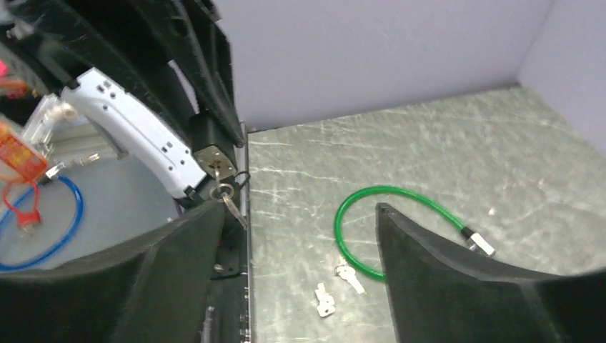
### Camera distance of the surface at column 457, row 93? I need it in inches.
About 31.7in.

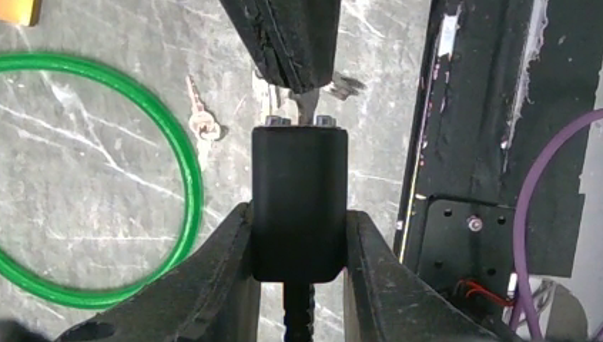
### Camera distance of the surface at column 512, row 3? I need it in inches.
About 16.8in.

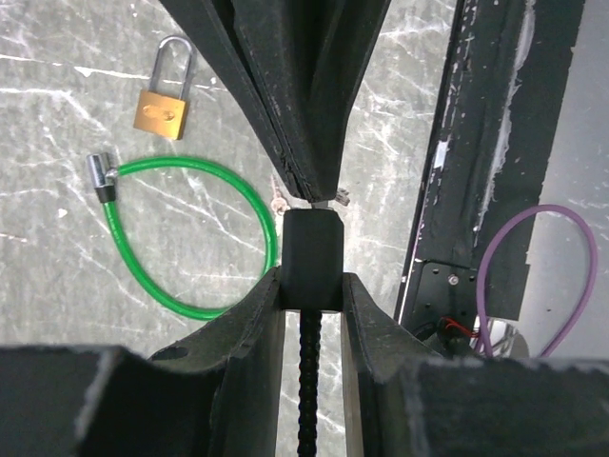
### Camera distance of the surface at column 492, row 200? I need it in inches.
About 17.0in.

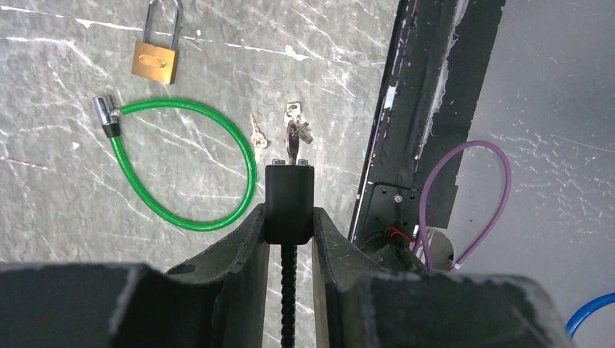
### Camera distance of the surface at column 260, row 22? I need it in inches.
About 16.2in.

